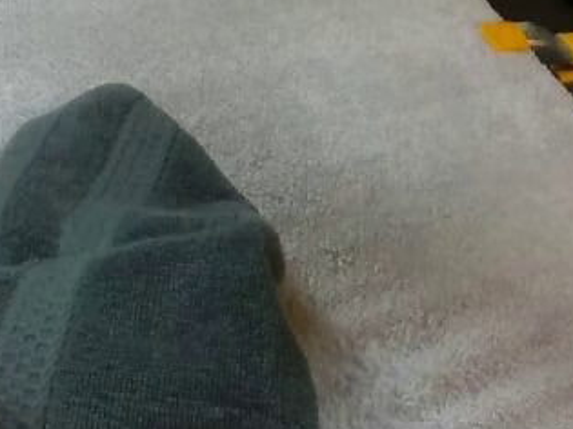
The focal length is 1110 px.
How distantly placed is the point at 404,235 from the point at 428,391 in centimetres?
10.3

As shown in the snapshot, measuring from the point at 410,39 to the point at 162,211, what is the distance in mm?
315

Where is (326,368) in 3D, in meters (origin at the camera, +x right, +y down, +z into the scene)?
(0.019, 0.072, 0.512)

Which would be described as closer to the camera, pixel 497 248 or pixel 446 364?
pixel 446 364

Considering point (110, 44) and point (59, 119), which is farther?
point (110, 44)

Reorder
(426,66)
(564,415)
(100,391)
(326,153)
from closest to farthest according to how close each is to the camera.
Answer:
(100,391) < (564,415) < (326,153) < (426,66)

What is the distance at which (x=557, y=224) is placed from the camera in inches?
26.26

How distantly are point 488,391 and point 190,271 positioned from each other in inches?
7.47

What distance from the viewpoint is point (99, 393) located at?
39.4 centimetres

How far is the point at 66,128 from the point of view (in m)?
0.512

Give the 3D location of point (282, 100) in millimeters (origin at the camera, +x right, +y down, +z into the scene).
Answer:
(-2, -65, 638)

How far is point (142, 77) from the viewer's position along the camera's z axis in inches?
23.64

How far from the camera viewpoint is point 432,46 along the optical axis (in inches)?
29.32

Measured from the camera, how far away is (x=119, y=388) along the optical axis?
1.299ft

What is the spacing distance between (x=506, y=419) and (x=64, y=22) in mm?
312

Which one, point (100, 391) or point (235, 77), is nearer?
point (100, 391)

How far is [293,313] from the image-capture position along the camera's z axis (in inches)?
20.76

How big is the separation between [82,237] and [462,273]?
0.227 meters

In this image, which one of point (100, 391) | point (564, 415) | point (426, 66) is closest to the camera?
point (100, 391)

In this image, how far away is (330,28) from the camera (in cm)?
71.0

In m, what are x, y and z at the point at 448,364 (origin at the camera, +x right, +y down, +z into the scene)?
(0.080, 0.075, 0.548)

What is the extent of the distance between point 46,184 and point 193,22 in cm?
19.7

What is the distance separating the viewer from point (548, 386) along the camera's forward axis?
22.37 inches
